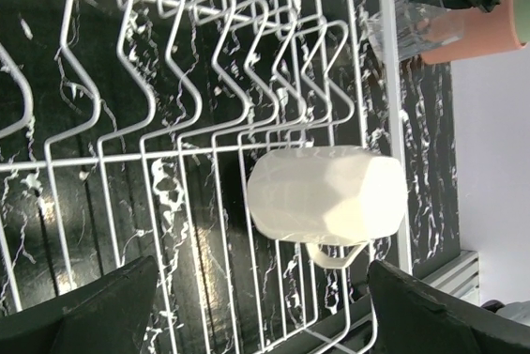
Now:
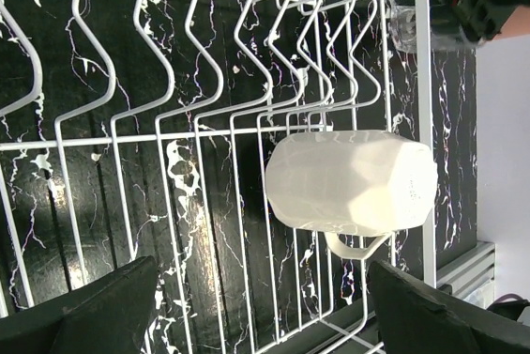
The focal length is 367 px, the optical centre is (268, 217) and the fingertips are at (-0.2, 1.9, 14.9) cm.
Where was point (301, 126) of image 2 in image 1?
[282, 143]
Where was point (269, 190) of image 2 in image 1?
[251, 204]
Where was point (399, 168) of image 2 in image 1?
[368, 181]
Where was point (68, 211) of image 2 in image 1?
[56, 227]
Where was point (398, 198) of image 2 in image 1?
[368, 209]
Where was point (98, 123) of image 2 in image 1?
[86, 144]
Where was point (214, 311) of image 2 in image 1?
[199, 321]
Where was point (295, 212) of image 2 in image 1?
[276, 224]
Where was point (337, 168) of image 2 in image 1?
[314, 182]
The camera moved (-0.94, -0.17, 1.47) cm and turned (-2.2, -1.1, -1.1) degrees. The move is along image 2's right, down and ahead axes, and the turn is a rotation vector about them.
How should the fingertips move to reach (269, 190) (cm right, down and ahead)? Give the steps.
In image 1: (251, 204)
Lens distortion: small
With the camera's turn undone = (251, 204) rotated by (2.2, 1.1, 1.1) degrees = (258, 190)
Disparity in x = 258 - 269 = -11 px
Pixels from centre = 258 - 268 = -10 px
Depth = (focal length * move right - pixels from centre * move ahead) / disparity = (367 * (-0.94) - (-10) * 1.47) / (-11) = (-344.98 - (-14.7)) / (-11) = -330.28 / (-11) = 30.0 cm
Right of the camera = (x - centre x) * depth / focal length = (269 - 268) * 30.0 / 367 = 0.1 cm
Down from the camera = (y - centre y) * depth / focal length = (190 - 217) * 30.0 / 367 = -2.2 cm
From the fingertips = (right, down, depth) - fingertips = (0.1, -2.2, 30.0) - (-0.2, 1.9, 14.9) = (0.3, -4.1, 15.1) cm
Is that point where the fingertips would close? no
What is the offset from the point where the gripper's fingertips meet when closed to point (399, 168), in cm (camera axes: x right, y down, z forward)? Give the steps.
In image 1: (368, 181)
Lens distortion: small
With the camera's turn undone = (368, 181) rotated by (2.2, 1.1, 1.1) degrees = (377, 168)
Disparity in x = 377 - 399 = -22 px
Pixels from centre = 377 - 268 = 109 px
Depth = (focal length * move right - pixels from centre * move ahead) / disparity = (367 * (-0.94) - 109 * 1.47) / (-22) = (-344.98 - 160.23) / (-22) = -505.21 / (-22) = 23.0 cm
Right of the camera = (x - centre x) * depth / focal length = (399 - 268) * 23.0 / 367 = 8.2 cm
Down from the camera = (y - centre y) * depth / focal length = (168 - 217) * 23.0 / 367 = -3.1 cm
From the fingertips = (right, down, depth) - fingertips = (8.2, -3.1, 23.0) - (-0.2, 1.9, 14.9) = (8.4, -5.0, 8.1) cm
Is that point where the fingertips would close? no
